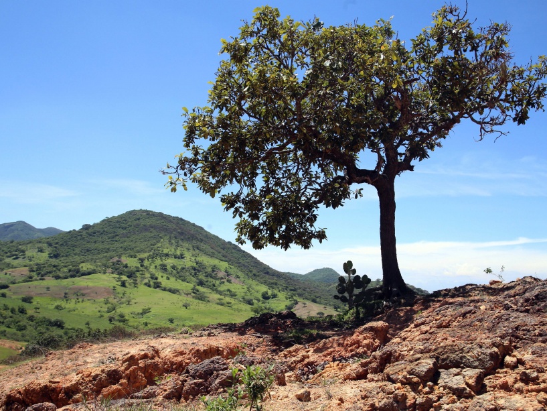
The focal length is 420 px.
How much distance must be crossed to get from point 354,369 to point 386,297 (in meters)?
7.94

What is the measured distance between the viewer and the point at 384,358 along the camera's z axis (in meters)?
6.56

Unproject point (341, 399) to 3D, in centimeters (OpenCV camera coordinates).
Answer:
(93, 265, 576)

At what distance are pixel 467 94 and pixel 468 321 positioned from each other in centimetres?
838

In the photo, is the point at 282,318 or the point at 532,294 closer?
the point at 532,294

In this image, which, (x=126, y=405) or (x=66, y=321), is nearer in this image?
(x=126, y=405)

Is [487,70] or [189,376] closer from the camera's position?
[189,376]

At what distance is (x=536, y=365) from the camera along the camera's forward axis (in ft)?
17.2

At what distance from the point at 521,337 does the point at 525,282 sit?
19.0 feet

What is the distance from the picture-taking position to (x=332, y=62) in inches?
471

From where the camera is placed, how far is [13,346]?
36168 mm

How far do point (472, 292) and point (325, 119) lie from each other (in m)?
6.49

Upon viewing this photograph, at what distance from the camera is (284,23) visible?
12.8m

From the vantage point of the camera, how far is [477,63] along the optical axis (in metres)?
13.2

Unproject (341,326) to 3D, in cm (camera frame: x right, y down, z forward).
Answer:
(203, 361, 1259)

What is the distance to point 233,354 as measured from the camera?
9.45 m

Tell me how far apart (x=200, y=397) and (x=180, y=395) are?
69 cm

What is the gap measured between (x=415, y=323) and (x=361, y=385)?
3.05 m

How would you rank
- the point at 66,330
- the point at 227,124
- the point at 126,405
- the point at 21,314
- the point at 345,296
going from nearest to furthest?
the point at 126,405
the point at 227,124
the point at 345,296
the point at 66,330
the point at 21,314

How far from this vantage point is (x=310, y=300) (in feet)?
252

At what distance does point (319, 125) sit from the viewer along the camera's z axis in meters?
12.1

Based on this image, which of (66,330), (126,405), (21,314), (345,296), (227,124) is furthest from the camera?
(21,314)

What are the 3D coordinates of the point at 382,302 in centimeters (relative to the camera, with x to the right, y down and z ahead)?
(363, 321, 1400)
